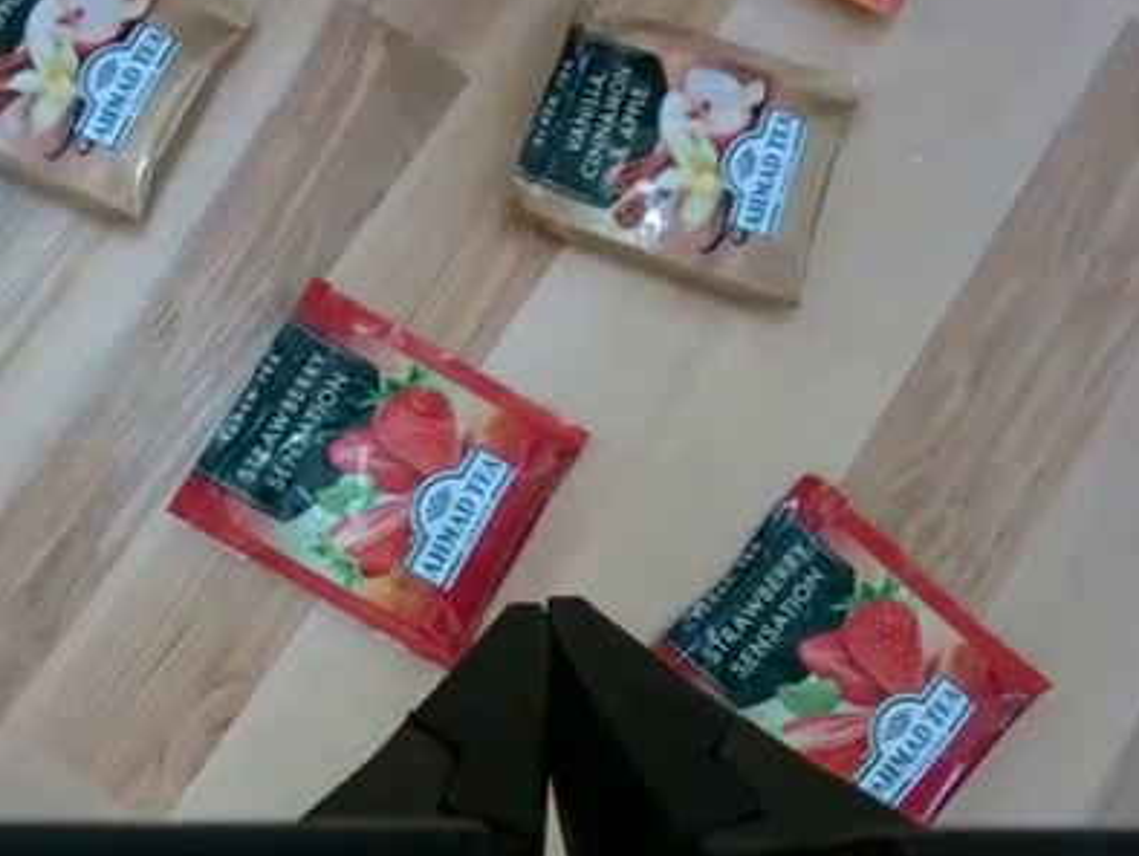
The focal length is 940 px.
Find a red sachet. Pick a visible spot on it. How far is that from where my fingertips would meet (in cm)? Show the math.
Where the fingertips would meet: pixel (553, 648), depth: about 11.0 cm
Red sachet: pixel (380, 472), depth: about 21.9 cm
Ahead = object depth - fingertip depth = 21.9 - 11.0 = 10.9 cm
Right of the fingertips: about -3.0 cm
Down from the fingertips: about -2.2 cm
Straight-line distance = sqrt(ahead^2 + right^2 + down^2) = sqrt(10.9^2 + (-3.0)^2 + (-2.2)^2) = 11.5 cm
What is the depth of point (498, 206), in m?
0.232
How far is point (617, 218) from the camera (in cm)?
22.9
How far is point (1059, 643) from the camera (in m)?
0.225
